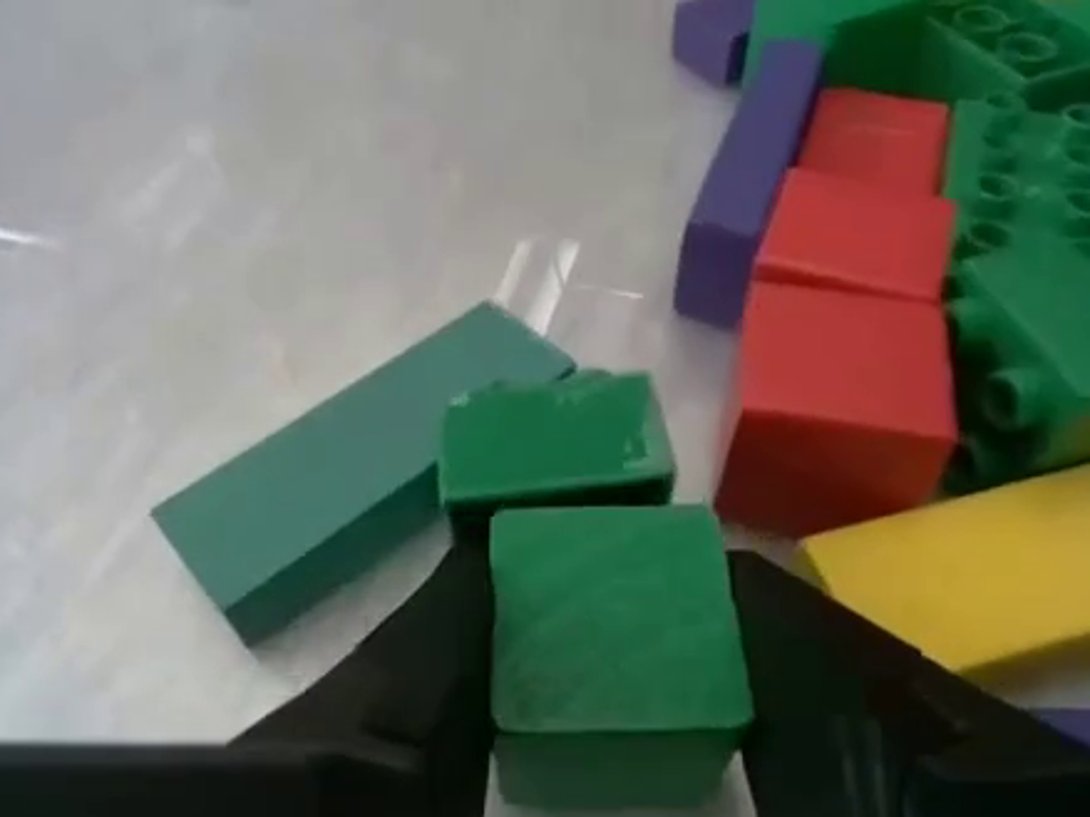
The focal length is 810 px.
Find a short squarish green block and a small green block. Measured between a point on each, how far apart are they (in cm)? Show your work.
Short squarish green block: pixel (621, 699), depth ≈ 8.8 cm
Small green block: pixel (562, 443), depth ≈ 11.0 cm
Offset across the image ≈ 2.9 cm
Depth offset = 11.0 - 8.8 = 2.2 cm
Total distance = √(offset across the image² + depth offset²) = √(2.9² + 2.2²) = 3.6 cm
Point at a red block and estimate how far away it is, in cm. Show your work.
Position in the image: (837, 413)
Opposite edges: (732, 402), (956, 432)
Span in pixels = √((956 - 732)² + (432 - 402)²) = 226 px
True span ≈ 3.1 cm
Depth = focal length · true span / span in pixels = 810 · 3.1 / 226 = 11.1 cm
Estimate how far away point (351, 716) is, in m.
0.064
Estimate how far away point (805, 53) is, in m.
0.189
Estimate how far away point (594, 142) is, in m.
0.214
